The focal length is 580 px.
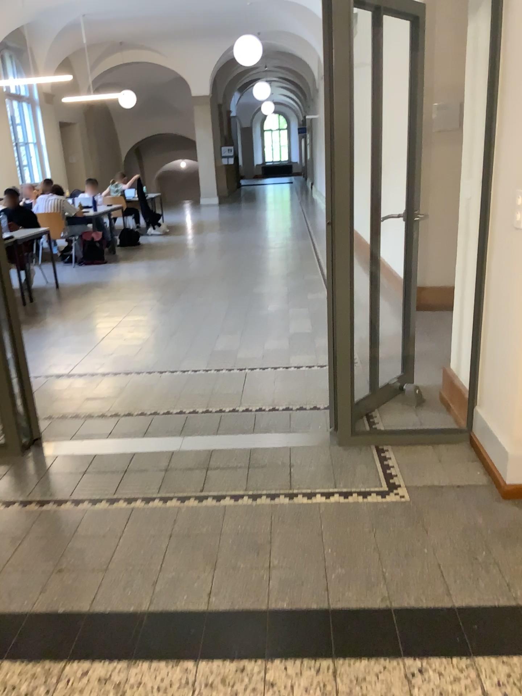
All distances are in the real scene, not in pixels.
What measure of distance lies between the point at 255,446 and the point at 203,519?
0.65 m

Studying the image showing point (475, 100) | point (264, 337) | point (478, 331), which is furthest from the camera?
point (264, 337)

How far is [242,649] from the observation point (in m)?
1.74

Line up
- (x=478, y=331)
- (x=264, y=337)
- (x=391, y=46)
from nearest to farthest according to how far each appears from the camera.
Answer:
(x=478, y=331) < (x=391, y=46) < (x=264, y=337)

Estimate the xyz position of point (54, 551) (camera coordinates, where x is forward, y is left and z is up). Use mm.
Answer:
(2238, 793, -817)

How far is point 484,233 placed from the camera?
2.66 m

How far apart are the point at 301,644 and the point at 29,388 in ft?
7.06

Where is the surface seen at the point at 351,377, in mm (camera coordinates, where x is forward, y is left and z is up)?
(2900, -455, -188)

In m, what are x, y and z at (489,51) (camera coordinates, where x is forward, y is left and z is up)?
(2.38, -0.94, 1.19)

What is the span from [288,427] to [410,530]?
1.05 m

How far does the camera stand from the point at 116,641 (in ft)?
5.94

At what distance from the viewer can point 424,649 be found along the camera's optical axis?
5.64 ft

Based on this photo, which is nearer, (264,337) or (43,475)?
(43,475)

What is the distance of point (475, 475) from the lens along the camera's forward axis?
258 cm

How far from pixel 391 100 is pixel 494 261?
1.45 m

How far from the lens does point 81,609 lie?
1.95 m

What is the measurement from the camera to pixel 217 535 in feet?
7.52

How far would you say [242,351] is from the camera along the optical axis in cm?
442

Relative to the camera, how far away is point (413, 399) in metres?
3.30

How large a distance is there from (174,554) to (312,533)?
0.54m

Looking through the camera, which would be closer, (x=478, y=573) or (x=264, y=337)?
(x=478, y=573)

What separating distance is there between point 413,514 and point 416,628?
1.98 ft

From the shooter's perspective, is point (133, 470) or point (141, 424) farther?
point (141, 424)
